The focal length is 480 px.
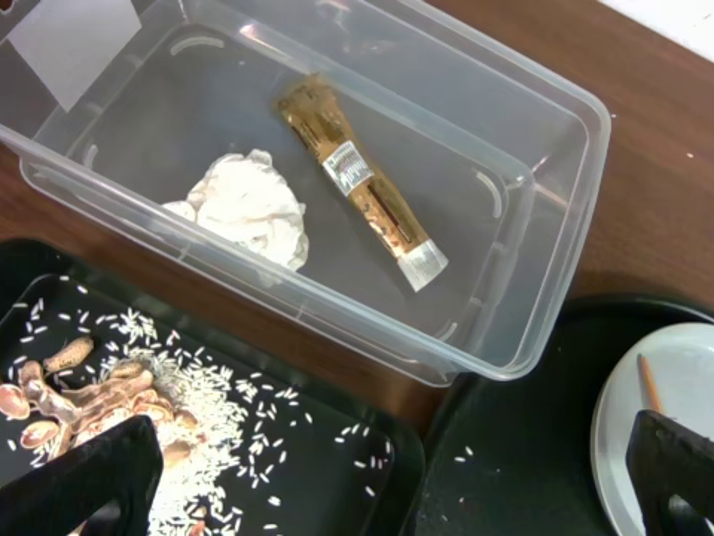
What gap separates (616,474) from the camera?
316mm

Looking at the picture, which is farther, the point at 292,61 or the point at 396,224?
the point at 292,61

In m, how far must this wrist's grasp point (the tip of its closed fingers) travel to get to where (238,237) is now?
0.215

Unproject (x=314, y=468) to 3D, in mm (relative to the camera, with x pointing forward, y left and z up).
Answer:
(299, 25, -123)

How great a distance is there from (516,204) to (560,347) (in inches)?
4.41

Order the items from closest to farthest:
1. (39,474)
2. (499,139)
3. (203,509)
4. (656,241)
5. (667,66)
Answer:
(39,474) → (203,509) → (499,139) → (656,241) → (667,66)

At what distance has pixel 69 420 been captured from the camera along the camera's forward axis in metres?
0.284

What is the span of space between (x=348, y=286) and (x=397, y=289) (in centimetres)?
3.4

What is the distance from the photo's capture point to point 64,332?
0.997 feet

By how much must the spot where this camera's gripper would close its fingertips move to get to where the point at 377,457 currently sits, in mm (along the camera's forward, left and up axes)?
(209, -6, -86)

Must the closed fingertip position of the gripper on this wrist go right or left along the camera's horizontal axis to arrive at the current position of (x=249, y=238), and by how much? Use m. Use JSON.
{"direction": "left", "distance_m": 0.070}

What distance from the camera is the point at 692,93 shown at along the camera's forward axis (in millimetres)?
436

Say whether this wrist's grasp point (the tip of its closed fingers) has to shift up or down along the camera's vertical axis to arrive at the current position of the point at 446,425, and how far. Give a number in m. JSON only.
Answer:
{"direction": "down", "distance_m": 0.068}

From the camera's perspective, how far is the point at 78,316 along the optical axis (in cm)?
30.8

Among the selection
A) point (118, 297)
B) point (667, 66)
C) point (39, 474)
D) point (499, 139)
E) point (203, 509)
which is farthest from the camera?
point (667, 66)

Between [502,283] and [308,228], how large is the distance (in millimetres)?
141

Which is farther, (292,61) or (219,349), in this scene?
(292,61)

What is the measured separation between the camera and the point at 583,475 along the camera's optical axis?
31.6 centimetres

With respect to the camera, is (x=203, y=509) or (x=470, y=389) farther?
(x=470, y=389)

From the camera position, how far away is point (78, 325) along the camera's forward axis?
30.6cm

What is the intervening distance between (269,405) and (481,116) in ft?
0.804

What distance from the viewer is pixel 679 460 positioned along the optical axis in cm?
7.5

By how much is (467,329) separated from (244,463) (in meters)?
0.167

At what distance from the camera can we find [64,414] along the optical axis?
285 mm

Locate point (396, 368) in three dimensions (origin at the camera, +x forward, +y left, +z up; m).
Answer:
(0.324, -0.027, -0.067)

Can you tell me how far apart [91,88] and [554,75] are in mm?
298

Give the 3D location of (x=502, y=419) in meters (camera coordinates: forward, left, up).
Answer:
(0.321, -0.099, -0.103)
